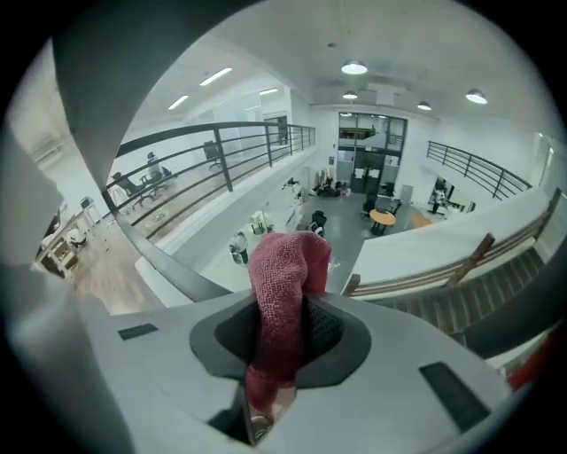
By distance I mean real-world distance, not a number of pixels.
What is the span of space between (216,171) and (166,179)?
0.68m

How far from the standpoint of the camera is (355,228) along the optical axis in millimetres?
5088

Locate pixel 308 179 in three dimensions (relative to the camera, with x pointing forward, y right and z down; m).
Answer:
(7.788, 1.574, -2.683)

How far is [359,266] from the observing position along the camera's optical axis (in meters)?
2.09

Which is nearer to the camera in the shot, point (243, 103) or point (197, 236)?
point (197, 236)

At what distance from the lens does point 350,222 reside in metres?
5.44

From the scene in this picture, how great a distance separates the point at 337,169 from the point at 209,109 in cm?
712.4

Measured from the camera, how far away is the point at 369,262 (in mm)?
1939

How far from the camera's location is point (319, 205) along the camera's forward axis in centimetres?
675.5

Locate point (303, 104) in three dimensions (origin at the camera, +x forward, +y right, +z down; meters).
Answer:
(4.352, 0.847, -4.891)

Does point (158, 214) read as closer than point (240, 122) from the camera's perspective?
Yes

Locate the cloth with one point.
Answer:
(284, 328)

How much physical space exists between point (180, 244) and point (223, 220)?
539 millimetres

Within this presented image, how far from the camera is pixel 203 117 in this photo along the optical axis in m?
4.44

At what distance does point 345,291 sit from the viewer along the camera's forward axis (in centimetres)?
248.8

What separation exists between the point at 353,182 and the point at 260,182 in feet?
23.48

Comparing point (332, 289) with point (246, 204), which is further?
point (332, 289)

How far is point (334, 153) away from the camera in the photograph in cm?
649.4
